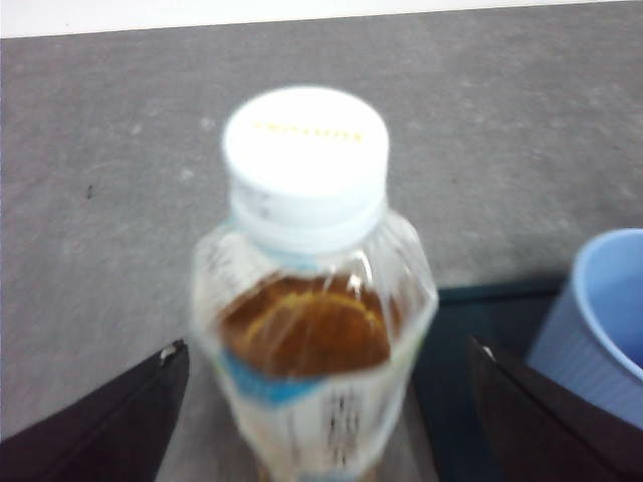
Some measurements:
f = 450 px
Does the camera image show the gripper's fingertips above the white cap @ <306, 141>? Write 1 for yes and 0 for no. 0.
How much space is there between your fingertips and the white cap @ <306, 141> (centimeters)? ~6cm.
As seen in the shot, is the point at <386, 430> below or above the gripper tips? Below.
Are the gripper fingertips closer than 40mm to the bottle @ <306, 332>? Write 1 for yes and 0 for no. 1
